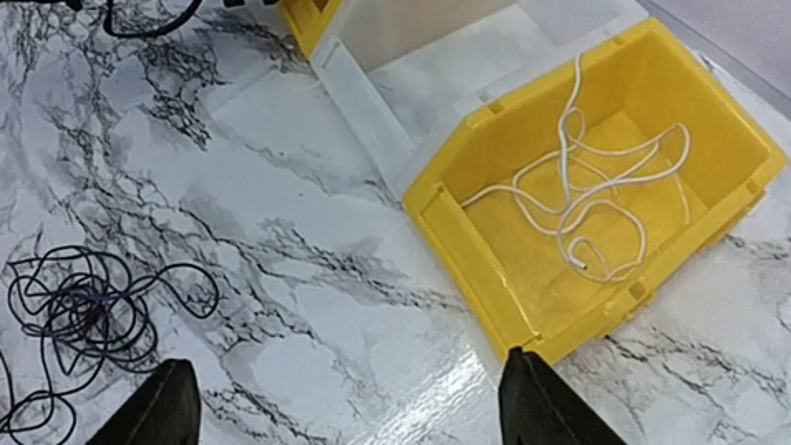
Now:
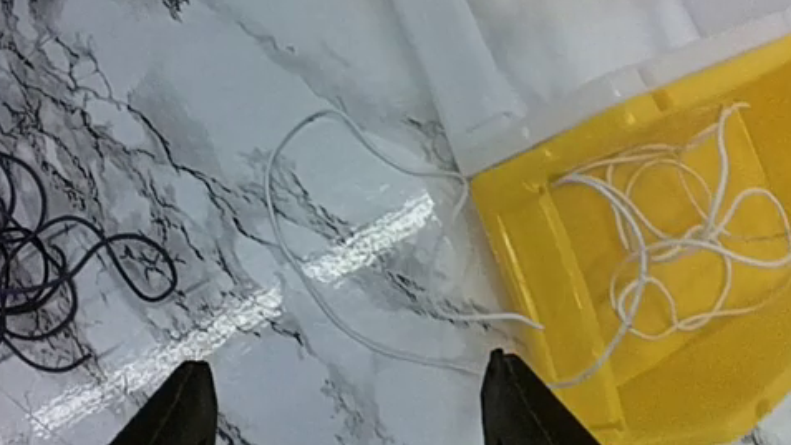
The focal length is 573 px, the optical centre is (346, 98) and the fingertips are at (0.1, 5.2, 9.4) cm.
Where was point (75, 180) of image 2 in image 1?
[149, 260]
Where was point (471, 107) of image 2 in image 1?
[390, 154]
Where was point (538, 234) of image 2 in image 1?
[448, 223]
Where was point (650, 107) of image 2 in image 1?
[486, 113]
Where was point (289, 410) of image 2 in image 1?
[311, 386]
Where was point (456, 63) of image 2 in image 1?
[376, 130]
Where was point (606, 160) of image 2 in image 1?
[513, 175]
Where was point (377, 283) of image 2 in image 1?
[360, 288]
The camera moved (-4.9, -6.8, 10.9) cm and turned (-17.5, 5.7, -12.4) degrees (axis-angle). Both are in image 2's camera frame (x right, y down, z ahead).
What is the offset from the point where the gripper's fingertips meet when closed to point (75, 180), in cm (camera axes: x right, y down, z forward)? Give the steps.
In image 1: (149, 260)
Lens distortion: large, but it has little effect on this depth
With the camera's turn undone = (149, 260) rotated by (17.5, -5.7, 12.4) degrees = (77, 32)
Parallax in y = 32 - 180 = -148 px
Pixels from centre = 32 - 98 = -66 px
Depth = (focal length * move down - pixels from centre * move ahead) / parallax = (573 * (-6.8) - (-66) * 10.9) / (-148) = (-3896.4 - (-719.4)) / (-148) = -3177 / (-148) = 21.5 cm
Right of the camera: about -11.1 cm
Down from the camera: about 3.3 cm
From the fingertips = (right, down, depth) - fingertips = (-11.1, 3.3, 21.5) - (0.1, 5.2, 9.4) = (-11.2, -1.9, 12.1) cm
Between the fingers? no
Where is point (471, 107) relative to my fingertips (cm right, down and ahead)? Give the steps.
In image 1: (390, 154)
Lens distortion: small
With the camera's turn undone = (390, 154) rotated by (17.5, -5.7, 12.4) degrees = (339, -20)
Parallax in x = 339 - 471 = -132 px
Pixels from centre = 339 - 346 = -7 px
Depth = (focal length * move right - pixels from centre * move ahead) / parallax = (573 * (-4.9) - (-7) * 10.9) / (-132) = (-2807.7 - (-76.3)) / (-132) = -2731.4 / (-132) = 20.7 cm
Right of the camera = (x - centre x) * depth / focal length = (471 - 346) * 20.7 / 573 = 4.5 cm
Down from the camera = (y - centre y) * depth / focal length = (107 - 98) * 20.7 / 573 = 0.3 cm
From the fingertips = (right, down, depth) - fingertips = (4.5, 0.3, 20.7) - (0.1, 5.2, 9.4) = (4.4, -4.9, 11.3) cm
Between the fingers? no
